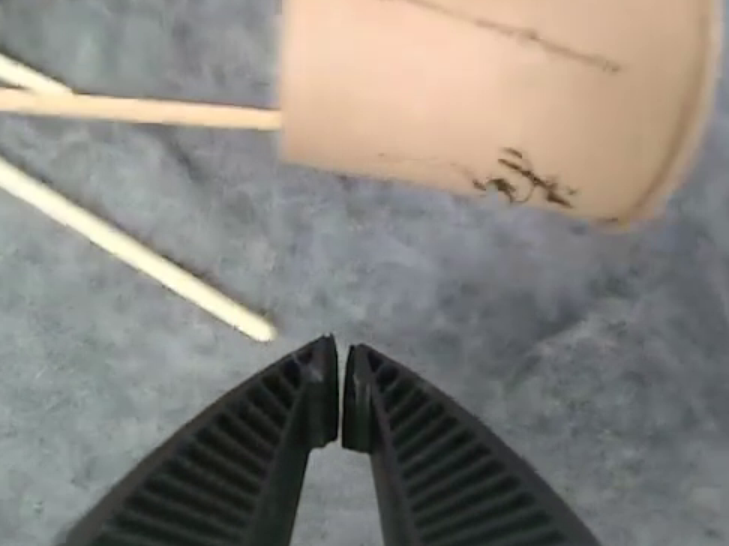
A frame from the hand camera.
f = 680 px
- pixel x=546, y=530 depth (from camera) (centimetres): 8.6
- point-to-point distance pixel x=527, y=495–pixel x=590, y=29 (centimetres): 8.9
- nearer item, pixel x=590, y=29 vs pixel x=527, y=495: pixel x=527, y=495
